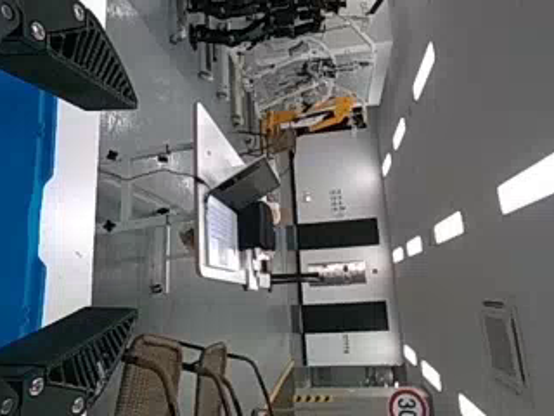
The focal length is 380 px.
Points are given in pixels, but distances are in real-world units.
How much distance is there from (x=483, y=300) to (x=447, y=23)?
327.9 centimetres

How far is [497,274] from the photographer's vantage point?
3.79 meters

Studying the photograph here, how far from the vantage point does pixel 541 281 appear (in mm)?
3014

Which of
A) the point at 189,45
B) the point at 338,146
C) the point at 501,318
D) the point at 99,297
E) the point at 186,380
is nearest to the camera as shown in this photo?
the point at 99,297

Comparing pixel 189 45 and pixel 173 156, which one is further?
pixel 189 45

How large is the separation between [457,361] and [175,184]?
4679 mm

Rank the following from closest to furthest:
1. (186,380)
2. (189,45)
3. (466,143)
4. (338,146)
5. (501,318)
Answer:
(186,380) → (189,45) → (501,318) → (466,143) → (338,146)

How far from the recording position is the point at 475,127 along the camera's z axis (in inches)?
158.62

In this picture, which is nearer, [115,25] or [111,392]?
[111,392]

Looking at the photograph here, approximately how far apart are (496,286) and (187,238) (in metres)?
3.50

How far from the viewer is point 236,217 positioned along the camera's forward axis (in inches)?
61.79

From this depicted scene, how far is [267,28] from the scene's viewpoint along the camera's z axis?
3.26 meters

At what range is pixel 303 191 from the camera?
339.11 inches

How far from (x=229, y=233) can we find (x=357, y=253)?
7561 mm

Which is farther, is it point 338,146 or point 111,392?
point 338,146

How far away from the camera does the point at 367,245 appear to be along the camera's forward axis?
8645 millimetres

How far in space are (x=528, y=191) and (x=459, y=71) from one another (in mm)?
1970

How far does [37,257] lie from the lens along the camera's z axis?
0.35 metres

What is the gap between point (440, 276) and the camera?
5.72 metres

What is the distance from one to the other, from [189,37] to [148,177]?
1.66 metres

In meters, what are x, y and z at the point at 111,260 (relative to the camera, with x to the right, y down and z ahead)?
(-0.850, 0.271, 1.915)

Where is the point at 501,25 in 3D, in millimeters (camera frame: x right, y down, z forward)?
(1971, -1610, 3296)

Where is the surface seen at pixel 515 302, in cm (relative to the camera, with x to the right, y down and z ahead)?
(218.1, 86.6, 345.4)
